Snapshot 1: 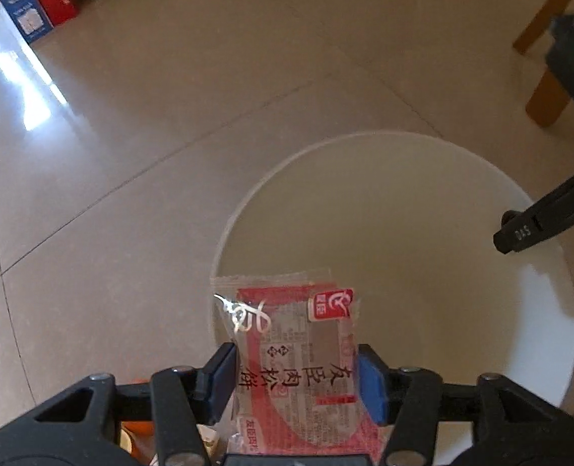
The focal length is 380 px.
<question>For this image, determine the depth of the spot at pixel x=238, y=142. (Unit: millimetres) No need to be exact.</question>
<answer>approximately 555 mm</answer>
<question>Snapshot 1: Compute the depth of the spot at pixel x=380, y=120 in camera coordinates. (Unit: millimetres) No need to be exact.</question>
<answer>approximately 539 mm</answer>
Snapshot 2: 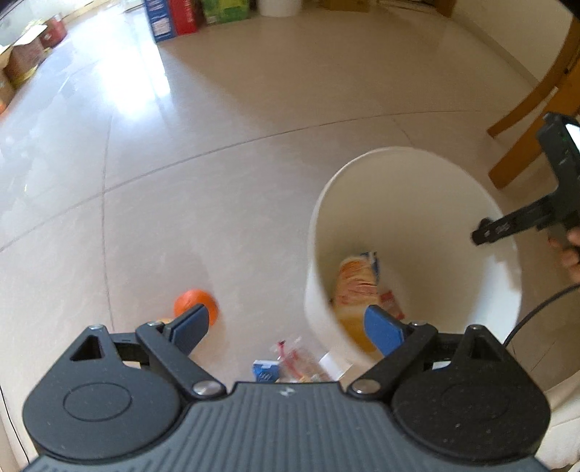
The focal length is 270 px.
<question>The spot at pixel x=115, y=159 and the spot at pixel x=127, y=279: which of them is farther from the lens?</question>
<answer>the spot at pixel x=115, y=159</answer>
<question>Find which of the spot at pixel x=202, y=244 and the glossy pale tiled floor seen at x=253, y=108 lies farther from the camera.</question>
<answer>the glossy pale tiled floor seen at x=253, y=108</answer>
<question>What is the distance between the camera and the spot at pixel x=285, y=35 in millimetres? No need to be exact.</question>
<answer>approximately 758 mm</answer>
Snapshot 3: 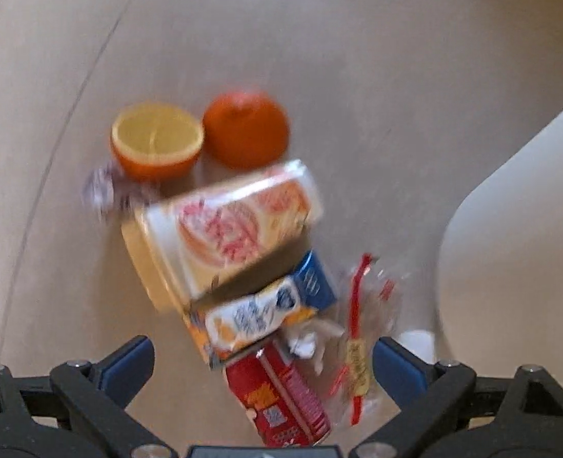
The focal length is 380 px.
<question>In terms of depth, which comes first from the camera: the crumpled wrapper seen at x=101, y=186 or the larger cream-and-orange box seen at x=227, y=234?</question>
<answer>the larger cream-and-orange box</answer>
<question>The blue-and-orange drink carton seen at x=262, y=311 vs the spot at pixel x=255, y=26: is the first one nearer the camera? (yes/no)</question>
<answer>yes</answer>
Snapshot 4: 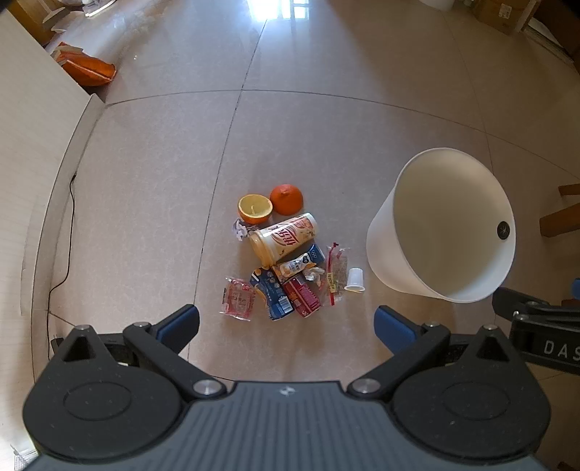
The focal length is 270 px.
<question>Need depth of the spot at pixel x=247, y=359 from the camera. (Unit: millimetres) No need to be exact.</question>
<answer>approximately 548 mm</answer>
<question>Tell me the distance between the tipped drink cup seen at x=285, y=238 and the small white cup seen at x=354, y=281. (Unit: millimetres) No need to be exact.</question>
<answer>approximately 171 mm</answer>
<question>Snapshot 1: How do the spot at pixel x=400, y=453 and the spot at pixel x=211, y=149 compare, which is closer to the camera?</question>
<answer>the spot at pixel x=400, y=453</answer>
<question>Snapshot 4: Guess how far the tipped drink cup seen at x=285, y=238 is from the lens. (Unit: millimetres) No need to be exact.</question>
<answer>approximately 538 mm</answer>
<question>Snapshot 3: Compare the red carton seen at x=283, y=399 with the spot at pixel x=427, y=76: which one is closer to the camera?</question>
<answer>the red carton seen at x=283, y=399</answer>
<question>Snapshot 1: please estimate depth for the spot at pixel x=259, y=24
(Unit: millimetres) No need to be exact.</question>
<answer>approximately 668 mm</answer>
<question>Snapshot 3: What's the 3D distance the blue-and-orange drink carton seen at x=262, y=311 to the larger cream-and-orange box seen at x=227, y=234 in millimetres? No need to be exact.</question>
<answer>approximately 58 mm</answer>
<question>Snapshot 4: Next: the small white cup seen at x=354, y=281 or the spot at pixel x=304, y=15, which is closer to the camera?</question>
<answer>the small white cup seen at x=354, y=281</answer>
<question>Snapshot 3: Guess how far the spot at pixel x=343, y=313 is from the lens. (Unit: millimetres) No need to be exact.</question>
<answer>approximately 292 mm</answer>
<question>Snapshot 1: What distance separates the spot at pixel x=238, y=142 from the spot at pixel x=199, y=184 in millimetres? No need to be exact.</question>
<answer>approximately 87 mm</answer>
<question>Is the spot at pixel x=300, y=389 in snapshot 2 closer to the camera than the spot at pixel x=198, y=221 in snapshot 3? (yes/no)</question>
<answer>yes</answer>
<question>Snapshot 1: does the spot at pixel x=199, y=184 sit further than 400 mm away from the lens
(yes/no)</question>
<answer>yes</answer>
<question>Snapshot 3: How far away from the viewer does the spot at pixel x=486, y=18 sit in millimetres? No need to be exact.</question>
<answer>approximately 381 mm</answer>
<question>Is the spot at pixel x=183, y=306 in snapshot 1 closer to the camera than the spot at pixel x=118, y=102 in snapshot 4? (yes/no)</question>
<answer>yes</answer>
